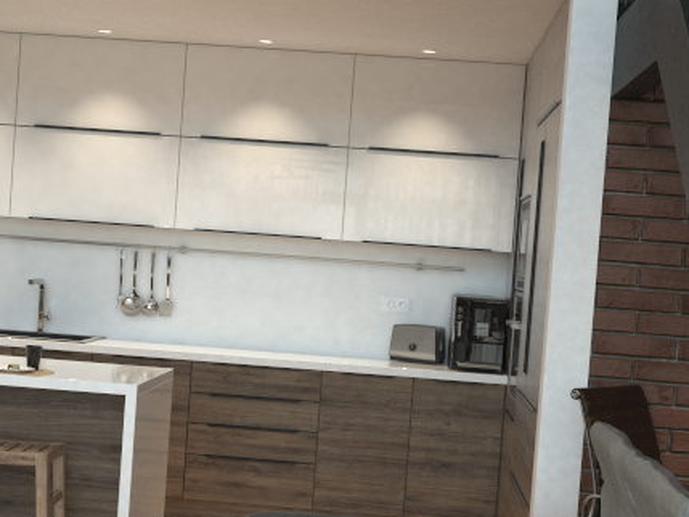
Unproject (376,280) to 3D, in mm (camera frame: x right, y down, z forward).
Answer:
(170, 116, 7552)

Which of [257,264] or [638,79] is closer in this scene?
[638,79]

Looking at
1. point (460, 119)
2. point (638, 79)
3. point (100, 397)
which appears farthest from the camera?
point (460, 119)

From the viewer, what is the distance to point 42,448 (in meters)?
5.19

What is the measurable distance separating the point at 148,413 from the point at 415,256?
2.44 meters

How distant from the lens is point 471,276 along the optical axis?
24.7 feet

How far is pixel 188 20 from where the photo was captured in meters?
6.54

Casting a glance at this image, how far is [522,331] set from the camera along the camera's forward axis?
6.21 meters

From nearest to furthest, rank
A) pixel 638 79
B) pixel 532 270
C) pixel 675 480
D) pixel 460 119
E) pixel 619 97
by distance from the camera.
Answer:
pixel 675 480
pixel 638 79
pixel 619 97
pixel 532 270
pixel 460 119

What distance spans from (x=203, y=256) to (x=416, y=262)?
1139mm

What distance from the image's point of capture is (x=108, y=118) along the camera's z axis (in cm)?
730

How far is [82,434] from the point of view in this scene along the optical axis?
543 centimetres

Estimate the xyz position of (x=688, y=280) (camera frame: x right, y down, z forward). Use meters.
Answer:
(1.23, 0.08, 5.10)

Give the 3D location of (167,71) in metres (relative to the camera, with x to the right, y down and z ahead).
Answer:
(-0.90, -0.95, 7.29)

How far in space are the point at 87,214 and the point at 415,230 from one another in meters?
1.68

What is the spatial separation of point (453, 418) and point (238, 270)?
1.46 meters

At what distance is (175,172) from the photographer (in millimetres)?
7284

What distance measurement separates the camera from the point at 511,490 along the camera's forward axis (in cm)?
616

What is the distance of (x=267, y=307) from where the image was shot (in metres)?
7.58

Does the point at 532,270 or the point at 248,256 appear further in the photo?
the point at 248,256

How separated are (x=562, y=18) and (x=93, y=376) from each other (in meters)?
2.24

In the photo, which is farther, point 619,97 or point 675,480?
point 619,97

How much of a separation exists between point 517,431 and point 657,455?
1.11m
